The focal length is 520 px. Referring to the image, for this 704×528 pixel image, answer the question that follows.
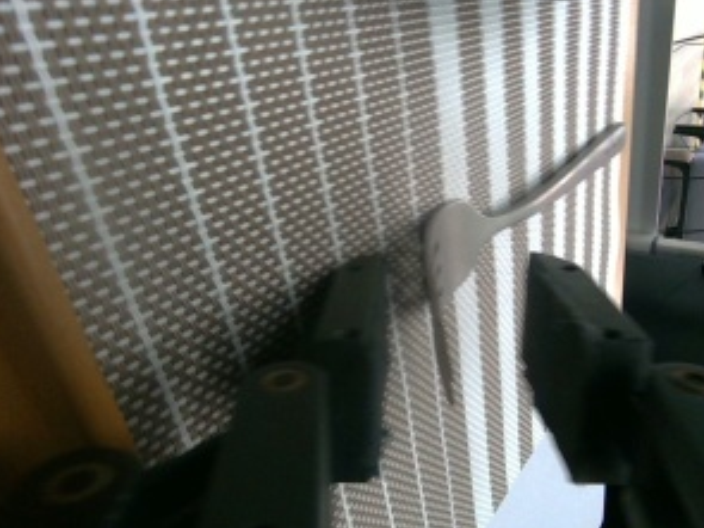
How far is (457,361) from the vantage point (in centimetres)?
13.9

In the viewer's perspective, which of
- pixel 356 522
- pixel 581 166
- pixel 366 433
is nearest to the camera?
pixel 366 433

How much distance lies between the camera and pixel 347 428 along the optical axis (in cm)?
7.2

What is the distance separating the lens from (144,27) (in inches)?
2.57

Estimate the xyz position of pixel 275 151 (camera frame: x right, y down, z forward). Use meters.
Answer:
(-0.012, -0.018, 0.083)

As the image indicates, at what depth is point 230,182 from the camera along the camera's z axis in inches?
3.07

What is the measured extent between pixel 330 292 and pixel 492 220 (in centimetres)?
6.7

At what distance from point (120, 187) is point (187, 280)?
0.052 ft

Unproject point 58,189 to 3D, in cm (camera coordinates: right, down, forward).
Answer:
(-3.3, -0.8, 6.3)

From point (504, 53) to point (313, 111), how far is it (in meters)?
0.070

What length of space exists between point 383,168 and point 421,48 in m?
0.026

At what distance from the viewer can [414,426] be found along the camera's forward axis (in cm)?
12.8

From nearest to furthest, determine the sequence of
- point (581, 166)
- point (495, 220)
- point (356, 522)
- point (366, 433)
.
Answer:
point (366, 433), point (356, 522), point (495, 220), point (581, 166)

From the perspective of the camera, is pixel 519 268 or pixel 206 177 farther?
pixel 519 268

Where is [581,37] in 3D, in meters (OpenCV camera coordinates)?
(0.077, -0.076, 0.166)

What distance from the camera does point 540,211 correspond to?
0.532ft

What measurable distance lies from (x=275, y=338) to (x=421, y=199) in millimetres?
46

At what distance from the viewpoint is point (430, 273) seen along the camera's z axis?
121 mm

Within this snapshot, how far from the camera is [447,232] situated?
12.2 centimetres

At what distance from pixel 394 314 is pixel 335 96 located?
0.048 metres

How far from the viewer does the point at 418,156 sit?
0.363 ft

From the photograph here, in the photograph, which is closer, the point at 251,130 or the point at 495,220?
the point at 251,130
